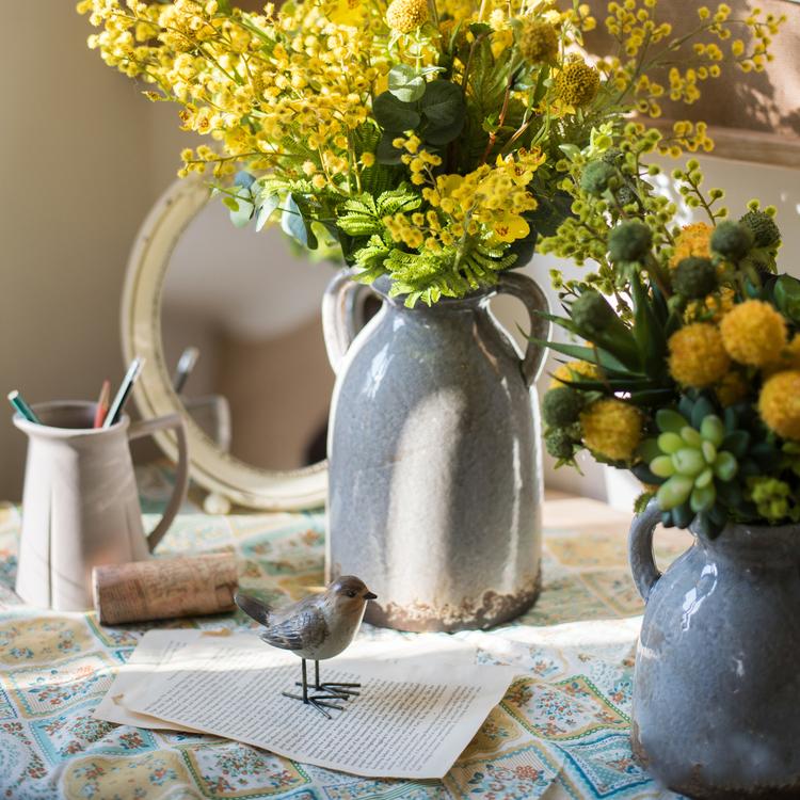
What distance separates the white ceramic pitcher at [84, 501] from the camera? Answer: 0.975 m
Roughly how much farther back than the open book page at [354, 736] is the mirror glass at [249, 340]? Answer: 0.330 m
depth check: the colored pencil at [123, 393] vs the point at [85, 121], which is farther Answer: the point at [85, 121]
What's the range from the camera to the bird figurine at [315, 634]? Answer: 0.857 m
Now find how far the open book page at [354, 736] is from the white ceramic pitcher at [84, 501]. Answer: 0.240 m
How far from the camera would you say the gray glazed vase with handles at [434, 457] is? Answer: 0.933 m
